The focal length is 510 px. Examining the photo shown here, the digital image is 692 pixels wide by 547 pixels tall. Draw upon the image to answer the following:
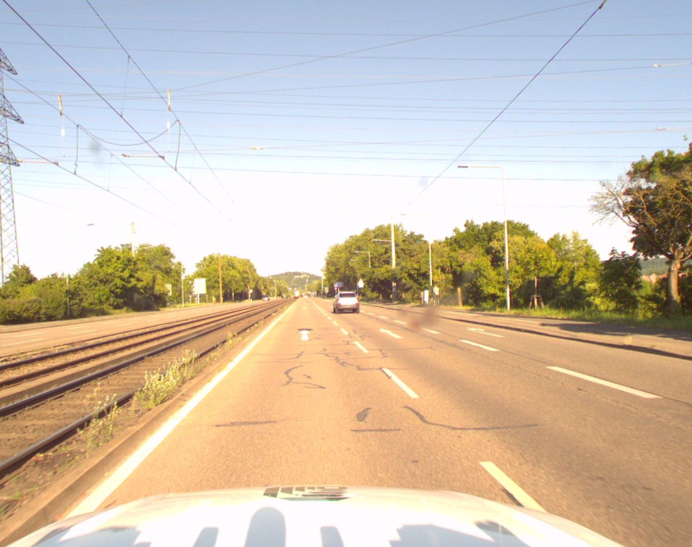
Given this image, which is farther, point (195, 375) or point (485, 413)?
point (195, 375)

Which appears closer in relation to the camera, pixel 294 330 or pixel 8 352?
pixel 8 352

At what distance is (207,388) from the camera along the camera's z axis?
7974mm

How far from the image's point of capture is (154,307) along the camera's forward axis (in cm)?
7037

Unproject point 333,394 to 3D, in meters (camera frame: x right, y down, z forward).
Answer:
(-0.22, 1.79, 7.62)

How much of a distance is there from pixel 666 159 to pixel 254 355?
20194 millimetres

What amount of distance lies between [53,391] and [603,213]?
18.9 meters

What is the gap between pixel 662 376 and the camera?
9.21 meters

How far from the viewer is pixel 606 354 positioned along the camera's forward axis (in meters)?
12.2

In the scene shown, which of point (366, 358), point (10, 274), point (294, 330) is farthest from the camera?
point (10, 274)

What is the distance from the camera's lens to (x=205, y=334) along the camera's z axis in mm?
20907

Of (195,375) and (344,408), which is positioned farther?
(195,375)

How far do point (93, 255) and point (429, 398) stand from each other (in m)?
58.0

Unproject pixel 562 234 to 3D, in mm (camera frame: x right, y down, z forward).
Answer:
(31117, -5480, 78476)

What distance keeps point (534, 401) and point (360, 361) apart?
4.67 metres

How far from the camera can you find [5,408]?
6.73 meters

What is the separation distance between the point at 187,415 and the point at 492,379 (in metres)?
5.21

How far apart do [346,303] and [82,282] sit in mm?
25752

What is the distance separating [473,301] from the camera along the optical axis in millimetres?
42125

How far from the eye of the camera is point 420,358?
11771 millimetres

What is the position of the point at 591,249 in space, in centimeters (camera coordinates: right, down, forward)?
(3485, -330, 7764)

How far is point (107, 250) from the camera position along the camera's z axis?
2248 inches

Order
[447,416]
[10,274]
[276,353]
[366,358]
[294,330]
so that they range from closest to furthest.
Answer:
[447,416]
[366,358]
[276,353]
[294,330]
[10,274]
